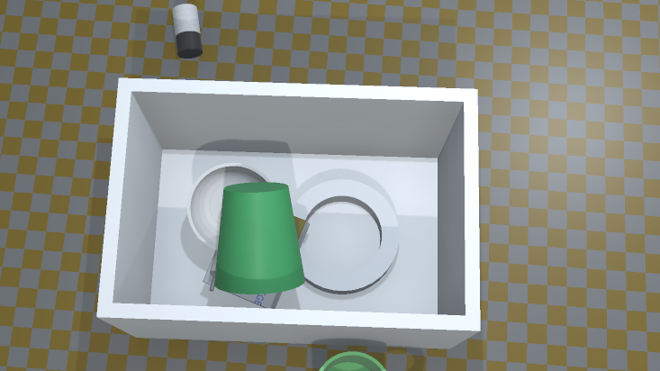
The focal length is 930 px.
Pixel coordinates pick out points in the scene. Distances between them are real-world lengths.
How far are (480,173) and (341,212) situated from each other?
145 millimetres

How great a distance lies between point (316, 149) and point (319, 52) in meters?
0.112

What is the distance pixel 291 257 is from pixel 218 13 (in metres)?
0.315

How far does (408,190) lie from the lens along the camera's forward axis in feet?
3.051

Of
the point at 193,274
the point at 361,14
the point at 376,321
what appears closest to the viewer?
the point at 376,321

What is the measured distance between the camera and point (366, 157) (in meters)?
0.938

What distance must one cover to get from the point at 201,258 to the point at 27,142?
217 mm

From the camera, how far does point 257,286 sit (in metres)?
0.779

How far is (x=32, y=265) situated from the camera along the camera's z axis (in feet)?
2.976

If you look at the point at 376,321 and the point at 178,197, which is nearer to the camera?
the point at 376,321

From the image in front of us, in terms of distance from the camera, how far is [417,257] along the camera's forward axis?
0.913 metres

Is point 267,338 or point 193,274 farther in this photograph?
point 193,274

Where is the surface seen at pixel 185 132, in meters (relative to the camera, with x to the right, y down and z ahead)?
(-0.137, -0.050, 0.881)

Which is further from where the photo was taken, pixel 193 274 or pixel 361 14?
pixel 361 14

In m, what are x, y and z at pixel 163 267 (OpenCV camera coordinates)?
(-0.162, 0.080, 0.906)

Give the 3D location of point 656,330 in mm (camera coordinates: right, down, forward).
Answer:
(313, 138, 903)

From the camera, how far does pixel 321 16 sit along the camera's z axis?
3.211 ft

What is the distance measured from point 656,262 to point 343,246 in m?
0.306

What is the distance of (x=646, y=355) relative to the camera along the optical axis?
896 millimetres

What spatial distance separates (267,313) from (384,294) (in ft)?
0.659

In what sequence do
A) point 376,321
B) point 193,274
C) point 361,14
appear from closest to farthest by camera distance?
point 376,321
point 193,274
point 361,14

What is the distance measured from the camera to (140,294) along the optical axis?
84.7cm

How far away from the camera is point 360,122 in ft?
2.742
